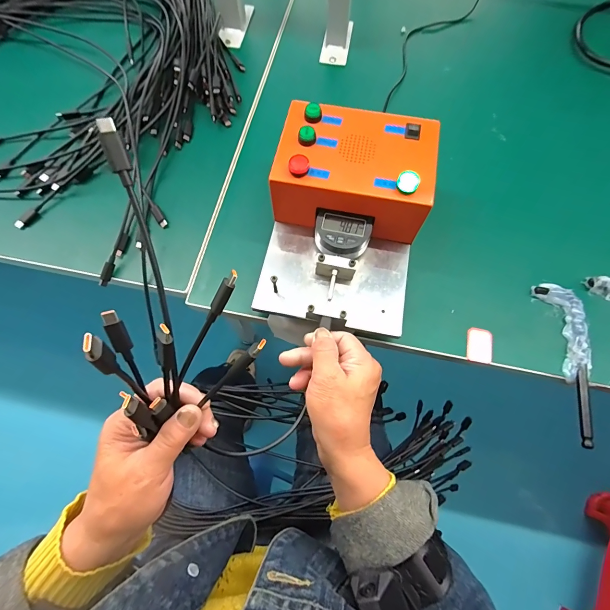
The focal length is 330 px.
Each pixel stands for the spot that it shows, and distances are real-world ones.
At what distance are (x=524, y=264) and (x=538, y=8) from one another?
400 millimetres

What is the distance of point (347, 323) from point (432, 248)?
42.1 centimetres

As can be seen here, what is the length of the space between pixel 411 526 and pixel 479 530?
137.3cm

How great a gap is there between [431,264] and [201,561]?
60.3cm

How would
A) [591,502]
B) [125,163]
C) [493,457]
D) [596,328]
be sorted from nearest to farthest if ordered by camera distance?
1. [125,163]
2. [596,328]
3. [591,502]
4. [493,457]

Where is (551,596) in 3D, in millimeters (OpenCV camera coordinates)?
(712, 845, 969)

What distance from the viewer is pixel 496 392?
1385 mm

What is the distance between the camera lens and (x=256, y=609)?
0.193m

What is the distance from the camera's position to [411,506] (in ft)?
0.836

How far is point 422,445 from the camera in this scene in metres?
0.460

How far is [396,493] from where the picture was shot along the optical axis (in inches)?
10.22

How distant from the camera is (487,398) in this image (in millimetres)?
1402

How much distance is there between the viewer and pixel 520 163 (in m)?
0.577

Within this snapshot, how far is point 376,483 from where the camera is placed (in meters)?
0.259

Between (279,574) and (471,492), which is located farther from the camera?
(471,492)

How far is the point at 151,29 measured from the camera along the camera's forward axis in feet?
1.683

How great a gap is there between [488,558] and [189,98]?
162.5cm

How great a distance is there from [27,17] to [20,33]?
0.111 ft

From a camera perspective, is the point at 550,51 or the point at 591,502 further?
the point at 591,502

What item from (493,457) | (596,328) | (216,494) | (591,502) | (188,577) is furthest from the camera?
(493,457)

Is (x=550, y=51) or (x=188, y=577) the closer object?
(x=188, y=577)

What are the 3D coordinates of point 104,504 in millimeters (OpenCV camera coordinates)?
(-126, 125, 210)

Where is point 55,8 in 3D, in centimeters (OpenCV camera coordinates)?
(-39.6, -47.1, 53.3)
